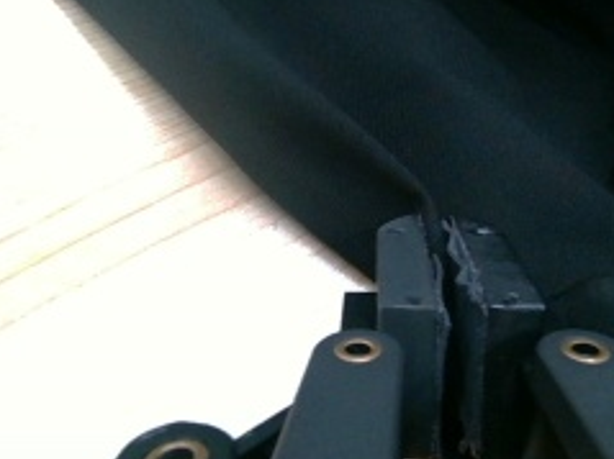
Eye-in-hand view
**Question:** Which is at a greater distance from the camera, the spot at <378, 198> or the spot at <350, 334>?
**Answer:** spot at <378, 198>

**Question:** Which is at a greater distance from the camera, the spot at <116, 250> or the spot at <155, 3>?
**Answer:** spot at <155, 3>

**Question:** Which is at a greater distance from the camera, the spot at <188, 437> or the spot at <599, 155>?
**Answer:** spot at <599, 155>

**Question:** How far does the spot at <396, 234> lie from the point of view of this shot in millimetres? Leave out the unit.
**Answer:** 98

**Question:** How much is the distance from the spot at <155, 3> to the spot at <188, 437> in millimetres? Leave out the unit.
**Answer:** 114

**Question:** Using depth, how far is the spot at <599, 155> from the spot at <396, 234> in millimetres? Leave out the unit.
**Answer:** 70

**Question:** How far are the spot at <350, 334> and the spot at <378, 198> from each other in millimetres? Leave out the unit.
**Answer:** 43

